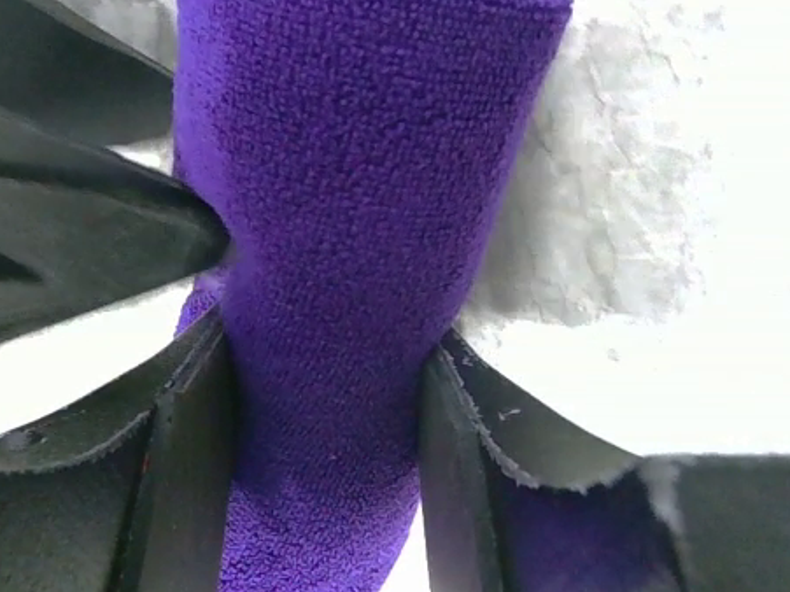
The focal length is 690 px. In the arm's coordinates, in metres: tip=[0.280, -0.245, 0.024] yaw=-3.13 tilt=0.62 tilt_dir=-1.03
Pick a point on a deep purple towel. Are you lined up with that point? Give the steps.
Deep purple towel: at (359, 72)
Where the gripper would land if lowered vertically: (360, 289)
Gap right in the image ≈ 0.021 m
Gap up in the image ≈ 0.059 m
Image right, in the arm's axes = (cos(yaw), sin(yaw)) = (cos(-3.13), sin(-3.13)) = (-1.000, -0.012)
Image up, in the arm's axes = (-sin(yaw), cos(yaw)) = (0.012, -1.000)
Move = gap right × image right + gap up × image up = 0.021 × (-1.000, -0.012) + 0.059 × (0.012, -1.000) = (-0.020, -0.059) m
New position = tip + move = (0.280, -0.245) + (-0.020, -0.059) = (0.260, -0.304) m
Distance to move = √((-0.020)² + (-0.059)²) = 0.062 m
Lined up (within 0.02 m)? 0.062 ≥ 0.02, so no
